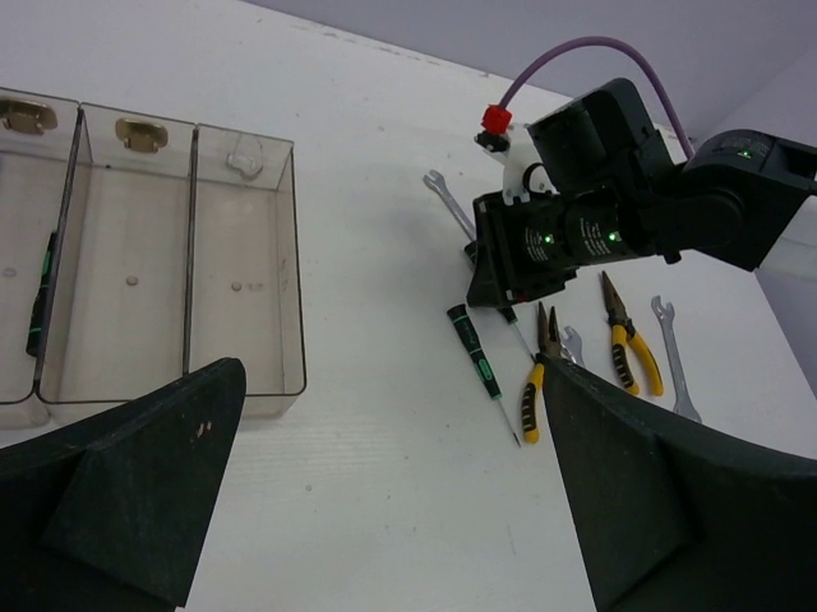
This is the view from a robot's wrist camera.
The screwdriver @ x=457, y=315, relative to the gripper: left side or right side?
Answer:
right
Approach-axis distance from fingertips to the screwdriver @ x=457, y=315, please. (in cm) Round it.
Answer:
around 23 cm
